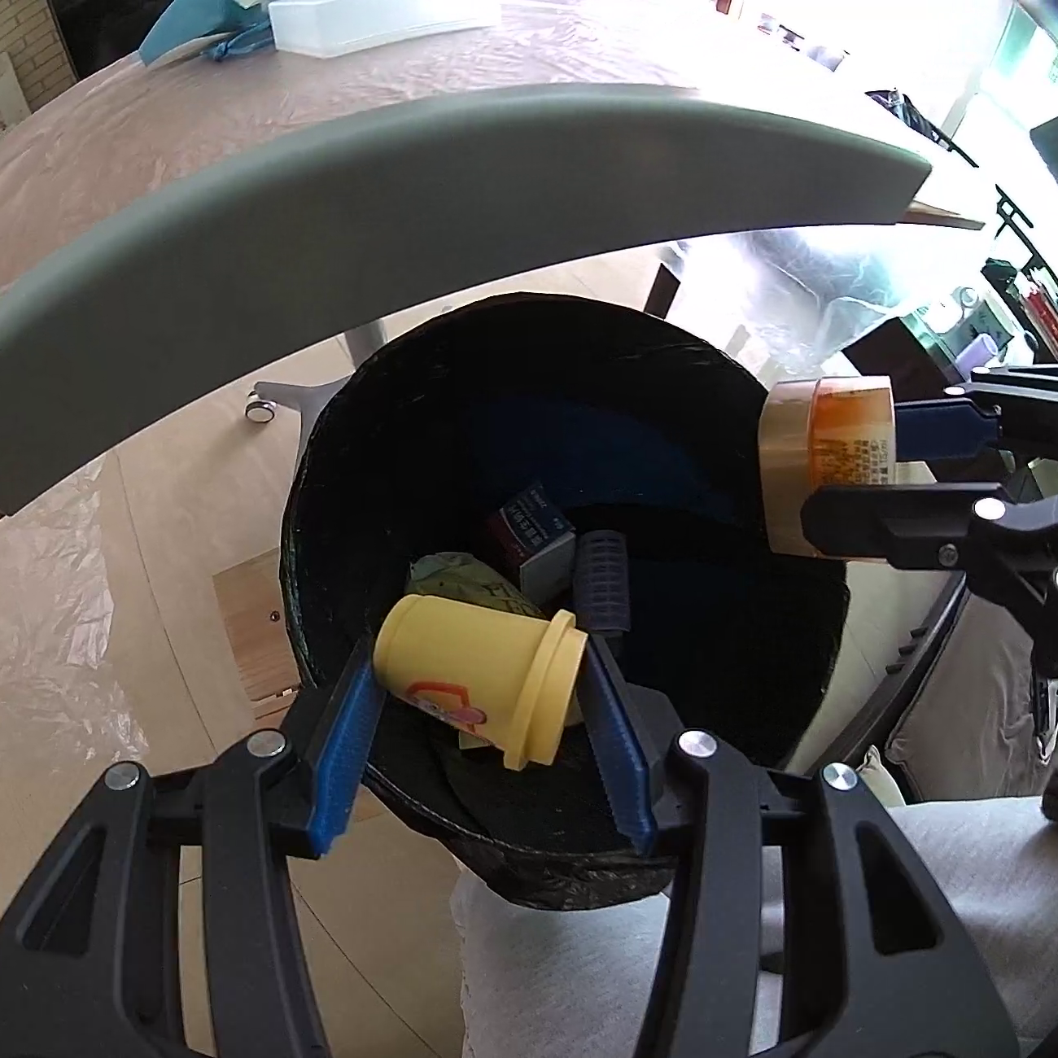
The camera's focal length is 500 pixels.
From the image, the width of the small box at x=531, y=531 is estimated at 5.0 cm.
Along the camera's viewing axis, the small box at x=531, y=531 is 32.8 cm out.
